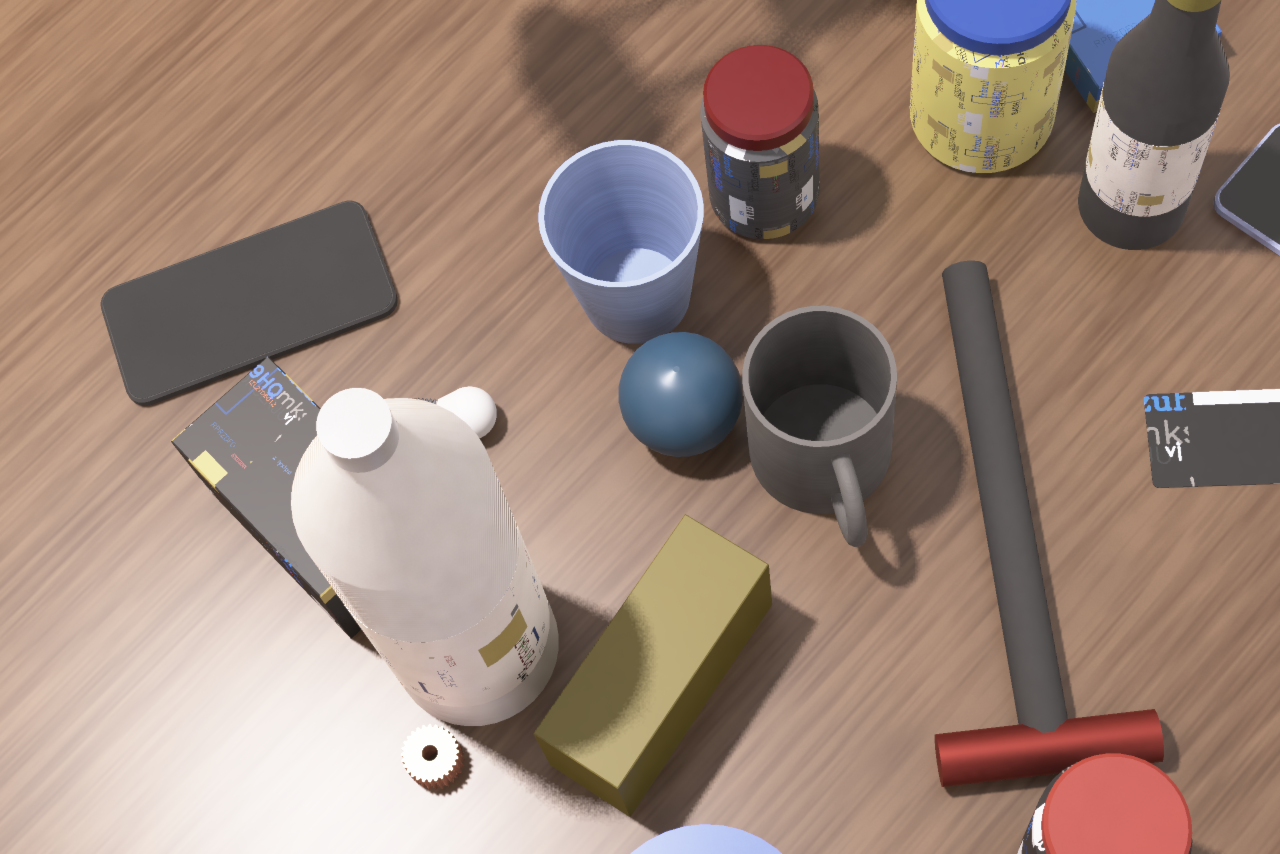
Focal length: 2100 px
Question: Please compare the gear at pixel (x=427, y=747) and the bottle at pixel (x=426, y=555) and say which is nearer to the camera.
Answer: the bottle

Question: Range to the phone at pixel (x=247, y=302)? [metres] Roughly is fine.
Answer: 1.19 m

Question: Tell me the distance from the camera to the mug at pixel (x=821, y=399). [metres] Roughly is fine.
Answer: 1.14 m

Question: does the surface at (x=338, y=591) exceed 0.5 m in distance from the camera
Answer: yes

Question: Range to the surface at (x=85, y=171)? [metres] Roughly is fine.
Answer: 1.24 m

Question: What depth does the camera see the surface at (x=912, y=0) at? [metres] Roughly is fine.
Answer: 1.24 m

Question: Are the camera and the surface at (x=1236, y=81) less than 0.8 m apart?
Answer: no

